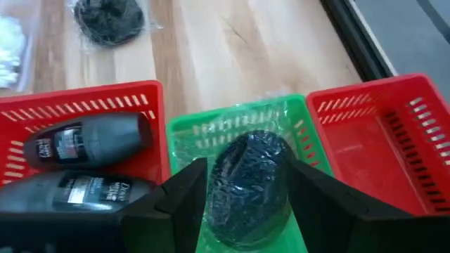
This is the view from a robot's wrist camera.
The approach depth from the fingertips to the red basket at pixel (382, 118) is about 12.5 cm.
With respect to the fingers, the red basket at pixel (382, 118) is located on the right.
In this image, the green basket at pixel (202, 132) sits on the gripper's left.
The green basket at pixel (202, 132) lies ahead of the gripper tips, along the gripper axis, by 6.9 cm.
